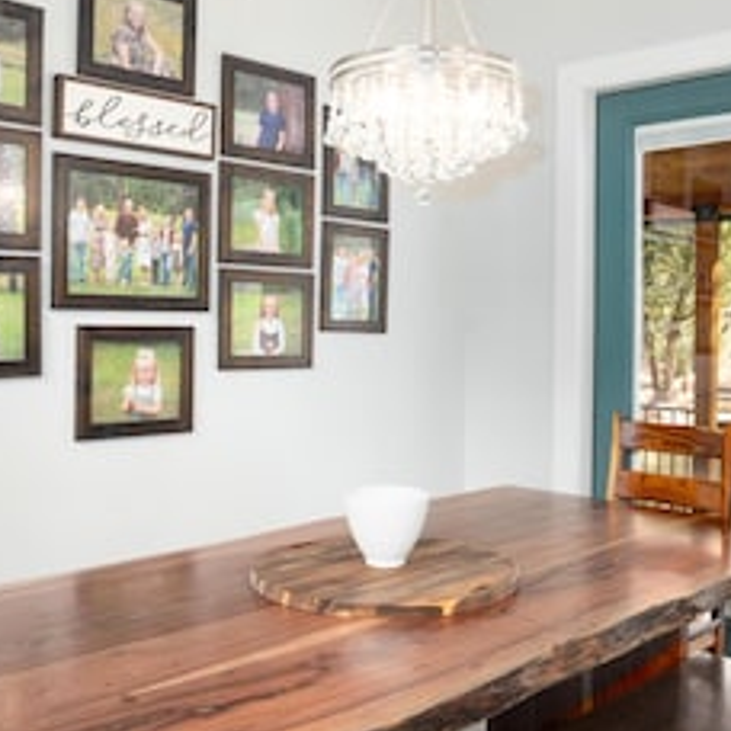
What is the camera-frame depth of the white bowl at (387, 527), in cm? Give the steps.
Opposite edges: (344, 509), (428, 509)
True size across the line of sight ≈ 16.9 cm
Size in pixels = 428 - 344 = 84 px
Focal length ≈ 960 px
Depth = focal length · true size / size in pixels = 960 · 16.9 / 84 = 193.1 cm
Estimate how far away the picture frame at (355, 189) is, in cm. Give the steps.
Opposite edges: (337, 149), (338, 217)
True size across the line of sight ≈ 27.0 cm
Size in pixels = √((338 - 337)² + (217 - 149)²) = 68 px
Depth = focal length · true size / size in pixels = 960 · 27.0 / 68 = 381.2 cm
